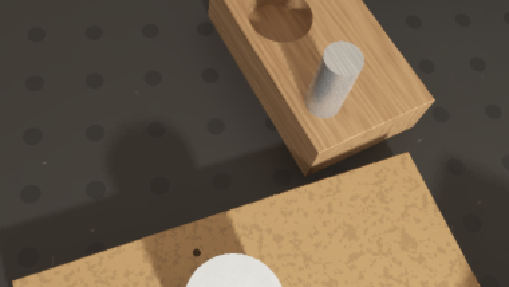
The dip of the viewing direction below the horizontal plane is 63°.
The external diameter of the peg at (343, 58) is 20 millimeters.
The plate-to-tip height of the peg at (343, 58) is 42 millimeters.
